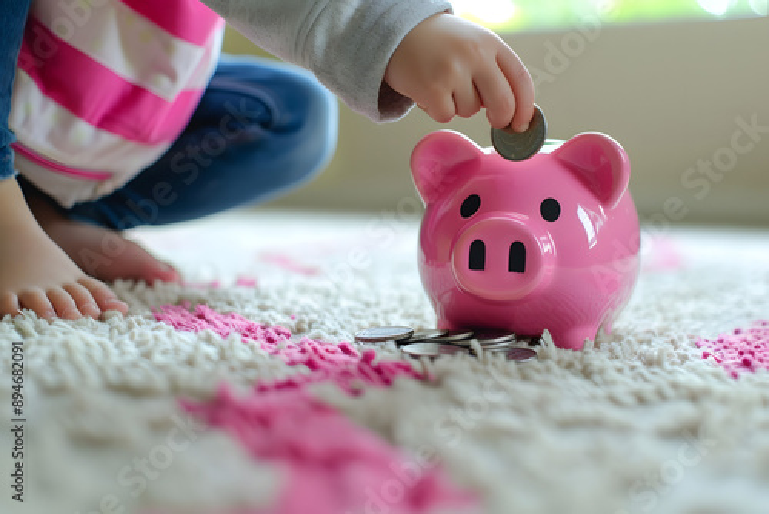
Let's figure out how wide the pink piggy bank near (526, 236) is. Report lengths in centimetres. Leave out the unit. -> 10.1
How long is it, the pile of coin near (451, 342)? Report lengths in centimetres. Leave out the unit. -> 8.0
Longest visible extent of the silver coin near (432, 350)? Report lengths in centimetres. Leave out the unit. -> 2.9
